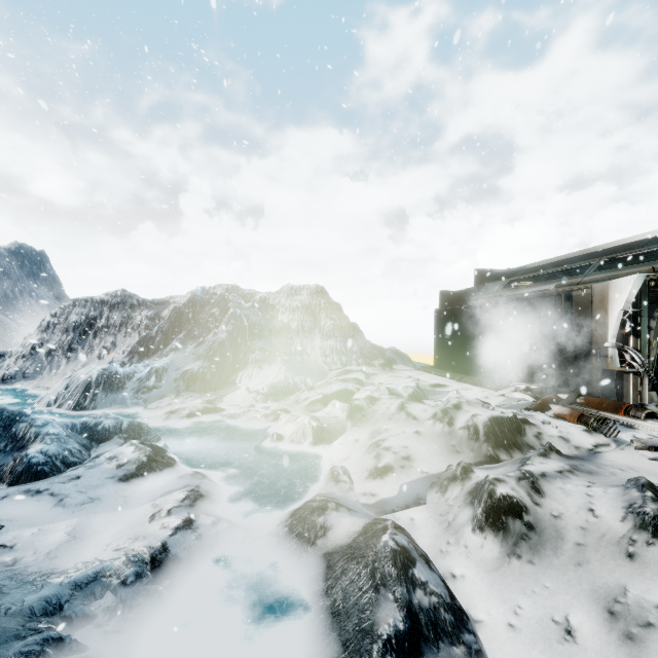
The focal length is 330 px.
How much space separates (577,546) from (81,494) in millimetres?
6751

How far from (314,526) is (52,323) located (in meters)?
21.5

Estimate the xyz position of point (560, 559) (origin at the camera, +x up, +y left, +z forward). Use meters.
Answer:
(-2.29, -2.30, 3.26)

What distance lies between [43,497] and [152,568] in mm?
2980

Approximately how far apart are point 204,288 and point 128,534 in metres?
16.8

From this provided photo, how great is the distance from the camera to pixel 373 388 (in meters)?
9.66

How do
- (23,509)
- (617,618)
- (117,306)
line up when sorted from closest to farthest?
(617,618), (23,509), (117,306)

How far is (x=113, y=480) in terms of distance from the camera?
573cm

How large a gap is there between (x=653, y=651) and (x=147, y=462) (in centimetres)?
695

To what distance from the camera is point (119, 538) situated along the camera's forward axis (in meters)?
4.23

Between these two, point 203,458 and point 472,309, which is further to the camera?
point 472,309

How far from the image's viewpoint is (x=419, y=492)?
16.8 ft

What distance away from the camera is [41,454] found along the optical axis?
602 centimetres

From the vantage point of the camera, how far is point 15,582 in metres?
3.39

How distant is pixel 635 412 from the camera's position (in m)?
6.16

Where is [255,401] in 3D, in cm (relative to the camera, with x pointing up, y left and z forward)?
(-270, 274, 1227)

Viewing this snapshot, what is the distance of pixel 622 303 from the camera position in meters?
6.62

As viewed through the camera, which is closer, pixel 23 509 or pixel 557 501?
pixel 557 501

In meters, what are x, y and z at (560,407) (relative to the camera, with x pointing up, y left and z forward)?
(-1.67, -4.92, 6.99)

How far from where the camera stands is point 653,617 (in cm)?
255

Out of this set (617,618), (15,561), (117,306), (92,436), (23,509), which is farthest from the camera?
(117,306)

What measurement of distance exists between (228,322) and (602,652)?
16.5 m

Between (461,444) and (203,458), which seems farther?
(203,458)
